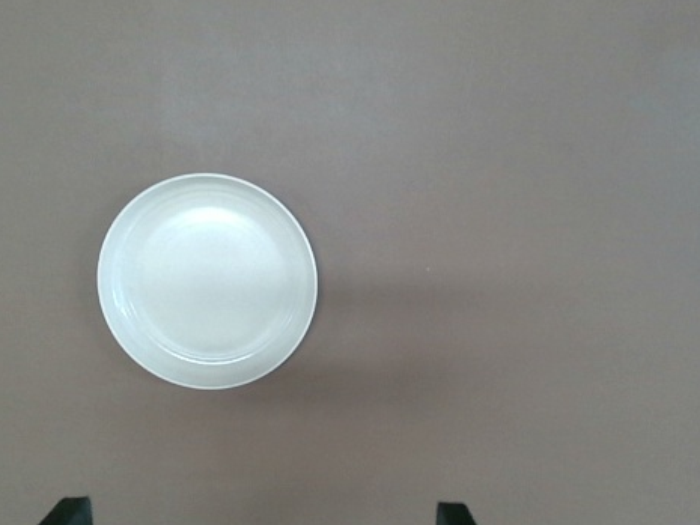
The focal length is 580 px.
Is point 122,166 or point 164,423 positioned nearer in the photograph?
point 122,166

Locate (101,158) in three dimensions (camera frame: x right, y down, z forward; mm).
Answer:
(-225, -94, 518)

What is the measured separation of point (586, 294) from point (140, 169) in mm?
436

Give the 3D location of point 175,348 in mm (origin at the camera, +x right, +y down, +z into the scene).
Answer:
(-166, 82, 540)

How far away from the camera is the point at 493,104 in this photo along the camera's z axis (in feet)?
1.78

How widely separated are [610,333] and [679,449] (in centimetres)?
15.0

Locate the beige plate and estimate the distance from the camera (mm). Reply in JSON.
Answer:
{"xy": [206, 279], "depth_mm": 537}

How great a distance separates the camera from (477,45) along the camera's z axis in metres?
0.53

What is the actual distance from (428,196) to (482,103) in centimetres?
9.4

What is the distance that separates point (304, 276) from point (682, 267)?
0.36 metres

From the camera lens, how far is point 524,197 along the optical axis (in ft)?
1.83

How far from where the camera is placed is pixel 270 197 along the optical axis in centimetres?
51.6

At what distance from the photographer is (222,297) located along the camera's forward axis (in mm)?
541

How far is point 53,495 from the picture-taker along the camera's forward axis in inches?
22.00

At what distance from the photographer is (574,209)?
563 mm

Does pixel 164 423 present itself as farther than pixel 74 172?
Yes

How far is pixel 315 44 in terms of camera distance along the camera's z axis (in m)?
0.52
